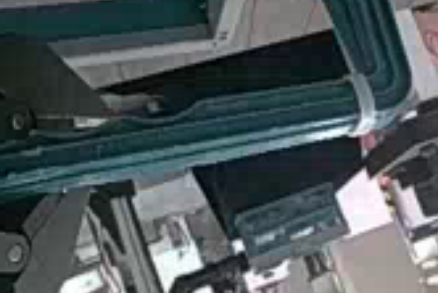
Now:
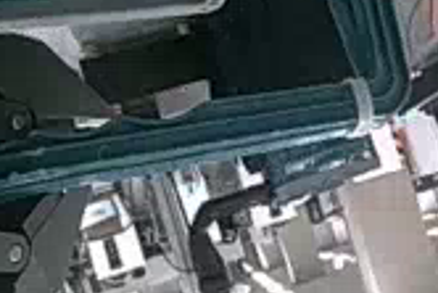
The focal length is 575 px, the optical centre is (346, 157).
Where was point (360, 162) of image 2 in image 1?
[332, 227]
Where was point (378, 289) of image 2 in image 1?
out of view
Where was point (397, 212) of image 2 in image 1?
[390, 265]
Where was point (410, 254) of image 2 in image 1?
out of view
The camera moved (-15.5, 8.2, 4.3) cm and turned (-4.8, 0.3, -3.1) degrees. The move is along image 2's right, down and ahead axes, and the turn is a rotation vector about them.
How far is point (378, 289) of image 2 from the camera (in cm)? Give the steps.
In image 1: out of view, so can't triangulate
Depth: about 627.7 cm
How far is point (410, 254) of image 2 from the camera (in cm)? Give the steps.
In image 1: out of view, so can't triangulate
Depth: about 640.1 cm
